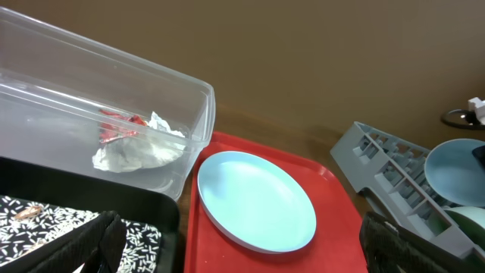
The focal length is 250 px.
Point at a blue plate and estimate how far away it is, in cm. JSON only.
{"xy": [256, 204], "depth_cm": 36.3}
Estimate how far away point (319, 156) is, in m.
0.608
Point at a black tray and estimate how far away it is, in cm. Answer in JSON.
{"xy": [32, 182], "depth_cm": 23.4}
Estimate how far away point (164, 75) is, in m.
0.385
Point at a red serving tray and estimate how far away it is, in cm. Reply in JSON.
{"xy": [332, 254], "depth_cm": 34.2}
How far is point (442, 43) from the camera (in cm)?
60.2
